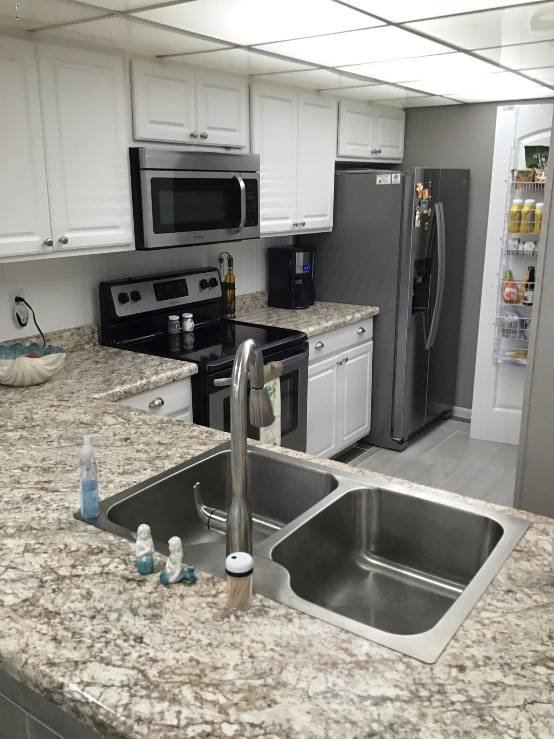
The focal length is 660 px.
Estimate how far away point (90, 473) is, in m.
1.45
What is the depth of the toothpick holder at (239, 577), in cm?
113.5
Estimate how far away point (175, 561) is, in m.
1.22
